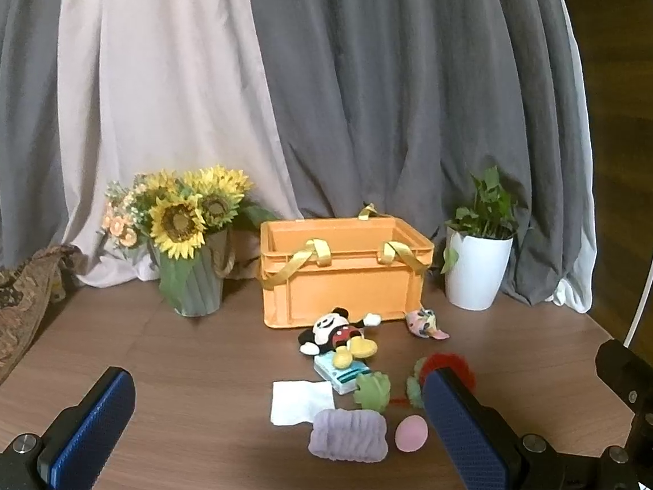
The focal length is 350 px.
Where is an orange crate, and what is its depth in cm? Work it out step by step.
Location: (343, 276)
Opposite edges: (257, 276), (429, 266)
Size in pixels = sqrt((429 - 257)^2 + (276 - 266)^2) = 172 px
Physical size: about 28.9 cm
Distance = focal length * physical size / size in pixels = 350 * 28.9 / 172 = 58.8 cm
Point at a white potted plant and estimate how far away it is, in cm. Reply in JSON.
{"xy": [478, 258], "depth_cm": 57.1}
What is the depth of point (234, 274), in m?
0.799
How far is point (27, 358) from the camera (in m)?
0.513
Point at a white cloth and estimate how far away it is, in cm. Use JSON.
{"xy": [301, 401], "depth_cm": 43.4}
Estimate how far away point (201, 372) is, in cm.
50.0
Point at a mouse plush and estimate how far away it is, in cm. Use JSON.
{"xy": [338, 333], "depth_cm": 47.8}
